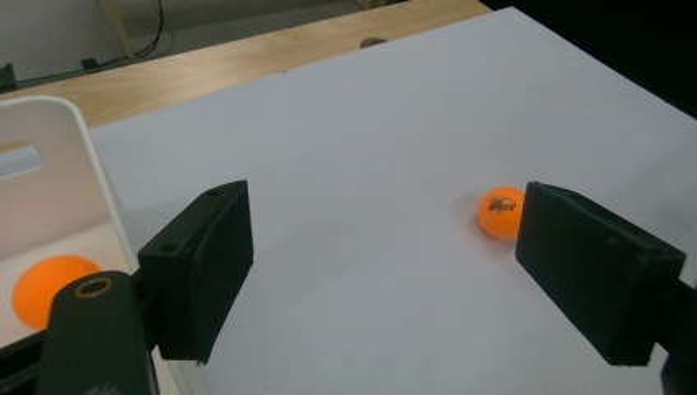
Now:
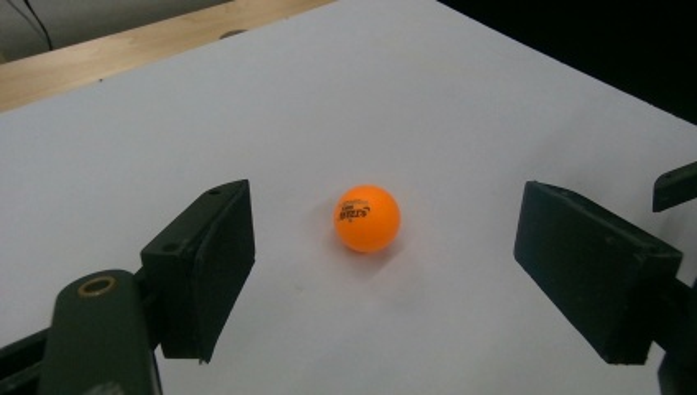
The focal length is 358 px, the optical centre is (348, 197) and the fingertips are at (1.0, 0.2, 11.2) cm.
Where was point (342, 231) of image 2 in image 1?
[487, 219]
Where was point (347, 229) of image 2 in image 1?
[493, 219]
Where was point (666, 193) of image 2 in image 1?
out of view
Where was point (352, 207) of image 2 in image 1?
[502, 202]
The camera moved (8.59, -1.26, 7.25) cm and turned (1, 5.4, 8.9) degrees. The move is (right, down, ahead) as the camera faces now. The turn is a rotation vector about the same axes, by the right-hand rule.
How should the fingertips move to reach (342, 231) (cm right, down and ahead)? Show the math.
Same point in image 1: (487, 219)
Lens distortion: small
With the camera's turn undone = (487, 219) rotated by (-1, -5.4, -8.9) degrees = (452, 206)
Shift in x = 452 - 342 = 110 px
Pixels from centre = 452 - 348 = 104 px
Depth = (focal length * move right - pixels from centre * move ahead) / shift = (358 * 8.59 - 104 * 7.25) / 110 = (3075.22 - 754) / 110 = 2321.22 / 110 = 21.1 cm
Right of the camera = (x - centre x) * depth / focal length = (342 - 348) * 21.1 / 358 = -0.4 cm
Down from the camera = (y - centre y) * depth / focal length = (231 - 197) * 21.1 / 358 = 2.0 cm
From the fingertips = (right, down, depth) - fingertips = (-0.4, 2.0, 21.1) - (1.0, 0.2, 11.2) = (-1.4, 1.8, 9.9) cm
Between the fingers? no
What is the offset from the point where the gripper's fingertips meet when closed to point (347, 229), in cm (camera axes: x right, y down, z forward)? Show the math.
Same point in image 1: (493, 219)
Lens distortion: small
With the camera's turn undone = (493, 219) rotated by (-1, -5.4, -8.9) degrees = (457, 205)
Shift in x = 457 - 347 = 110 px
Pixels from centre = 457 - 348 = 109 px
Depth = (focal length * move right - pixels from centre * move ahead) / shift = (358 * 8.59 - 109 * 7.25) / 110 = (3075.22 - 790.25) / 110 = 2284.97 / 110 = 20.8 cm
Right of the camera = (x - centre x) * depth / focal length = (347 - 348) * 20.8 / 358 = -0.1 cm
Down from the camera = (y - centre y) * depth / focal length = (229 - 197) * 20.8 / 358 = 1.9 cm
From the fingertips = (right, down, depth) - fingertips = (-0.1, 1.9, 20.8) - (1.0, 0.2, 11.2) = (-1.1, 1.7, 9.6) cm
Between the fingers? no
